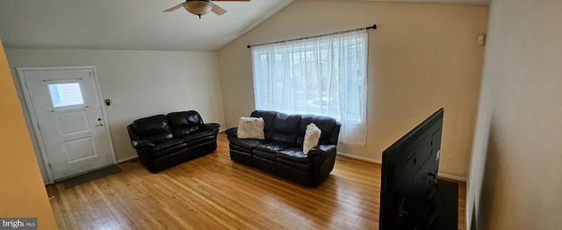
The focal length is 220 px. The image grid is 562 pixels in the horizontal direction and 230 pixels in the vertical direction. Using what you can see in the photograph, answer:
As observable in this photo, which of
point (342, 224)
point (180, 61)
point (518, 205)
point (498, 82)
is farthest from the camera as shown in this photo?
point (180, 61)

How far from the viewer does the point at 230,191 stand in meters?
3.10

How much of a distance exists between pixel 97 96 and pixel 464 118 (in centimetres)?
578

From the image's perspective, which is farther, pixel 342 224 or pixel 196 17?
pixel 196 17

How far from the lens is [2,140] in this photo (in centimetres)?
62

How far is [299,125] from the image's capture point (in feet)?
12.3

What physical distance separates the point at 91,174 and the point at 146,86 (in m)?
1.84

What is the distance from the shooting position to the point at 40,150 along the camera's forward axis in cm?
355

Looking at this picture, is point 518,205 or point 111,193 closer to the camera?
point 518,205

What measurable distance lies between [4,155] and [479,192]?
2.46m

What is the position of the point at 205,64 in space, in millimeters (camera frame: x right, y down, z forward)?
(-1883, -1252, 5562)

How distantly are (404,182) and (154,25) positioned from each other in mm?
4145

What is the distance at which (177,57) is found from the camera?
5.04 meters

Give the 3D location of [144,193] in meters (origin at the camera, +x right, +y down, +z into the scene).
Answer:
(-1.92, 1.11, 3.16)

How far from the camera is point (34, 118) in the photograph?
3.46m

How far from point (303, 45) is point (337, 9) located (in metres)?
0.81

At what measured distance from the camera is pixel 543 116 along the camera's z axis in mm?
591

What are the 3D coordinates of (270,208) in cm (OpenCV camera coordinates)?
(-13, 112, 268)

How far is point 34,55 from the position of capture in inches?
134

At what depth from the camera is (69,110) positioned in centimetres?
377

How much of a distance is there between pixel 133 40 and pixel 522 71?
487 centimetres

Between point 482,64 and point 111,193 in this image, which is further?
point 111,193

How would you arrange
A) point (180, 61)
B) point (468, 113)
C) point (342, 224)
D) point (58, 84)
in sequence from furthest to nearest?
point (180, 61), point (58, 84), point (468, 113), point (342, 224)
